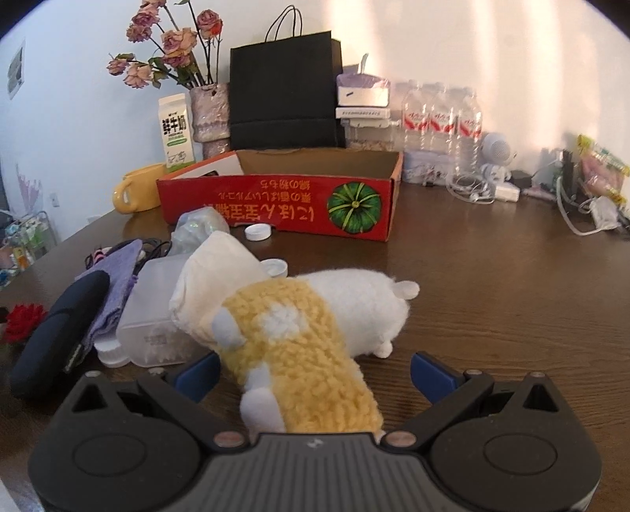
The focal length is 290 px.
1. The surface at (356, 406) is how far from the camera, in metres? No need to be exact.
Around 0.11 metres
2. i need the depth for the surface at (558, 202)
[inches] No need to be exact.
Around 15 inches
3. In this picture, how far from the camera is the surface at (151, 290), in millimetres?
Around 176 millimetres
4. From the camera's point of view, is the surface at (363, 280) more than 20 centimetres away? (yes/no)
No
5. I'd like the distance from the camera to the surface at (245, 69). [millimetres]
Around 521 millimetres
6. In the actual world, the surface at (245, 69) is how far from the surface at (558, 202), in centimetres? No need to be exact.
Around 70 centimetres
